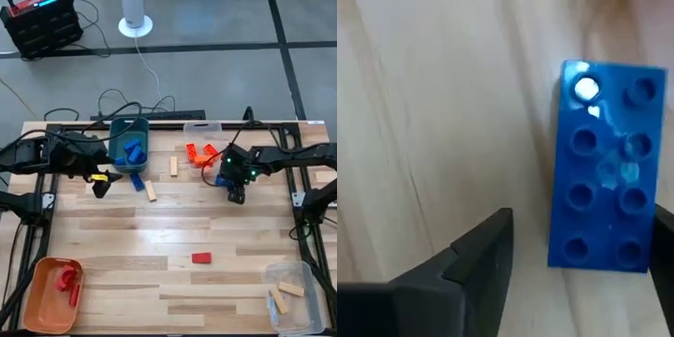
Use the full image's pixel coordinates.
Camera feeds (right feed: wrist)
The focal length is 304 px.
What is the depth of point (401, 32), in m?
0.113
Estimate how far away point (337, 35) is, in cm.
11.3
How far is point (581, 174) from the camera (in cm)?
9.2
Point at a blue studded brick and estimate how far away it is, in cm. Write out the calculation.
Location: (609, 168)
Edges: (599, 269), (614, 64)
Apparent size = sqrt((614 - 599)^2 + (269 - 64)^2) = 206 px
Actual size: about 6.2 cm
Distance = focal length * actual size / apparent size = 304 * 6.2 / 206 = 9.1 cm
